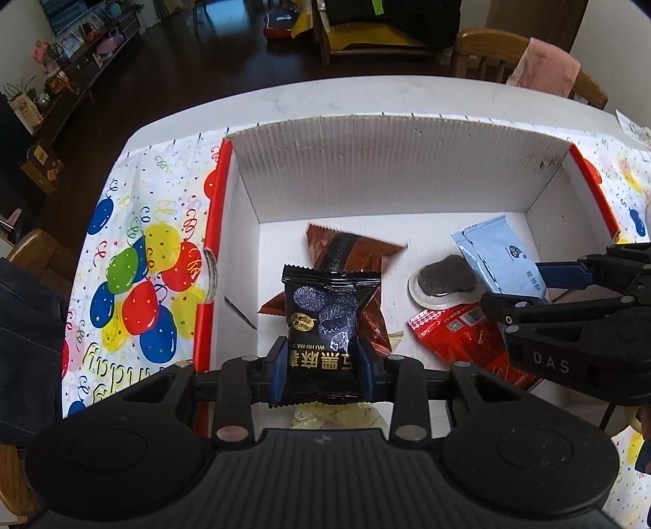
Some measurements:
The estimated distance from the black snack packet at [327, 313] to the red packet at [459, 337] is 11.5 centimeters.
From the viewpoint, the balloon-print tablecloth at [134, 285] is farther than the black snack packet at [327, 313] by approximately 10.8 centimeters.
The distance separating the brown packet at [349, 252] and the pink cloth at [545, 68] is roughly 75.3 centimeters.
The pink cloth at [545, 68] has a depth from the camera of 45.7 centimeters.
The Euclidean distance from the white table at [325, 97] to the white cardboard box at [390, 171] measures 20.7 centimeters.
